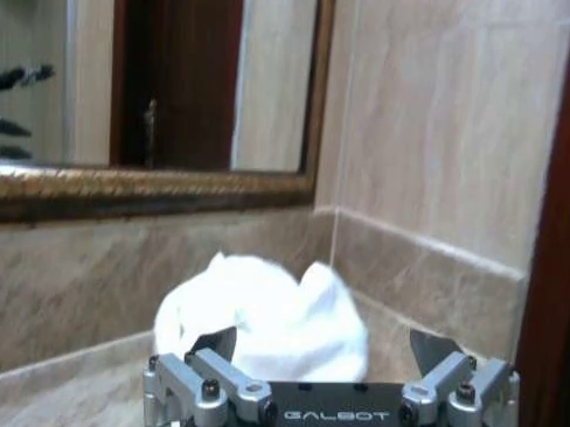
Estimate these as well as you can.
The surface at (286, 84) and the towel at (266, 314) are 52.8 cm apart.
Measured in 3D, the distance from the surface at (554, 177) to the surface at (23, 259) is 68.3 cm.
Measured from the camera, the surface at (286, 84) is 89.8 cm away.
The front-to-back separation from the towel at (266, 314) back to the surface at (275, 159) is 42.8 cm.
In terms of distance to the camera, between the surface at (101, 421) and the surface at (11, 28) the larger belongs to the surface at (11, 28).
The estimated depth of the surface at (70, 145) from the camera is 182.5 cm.
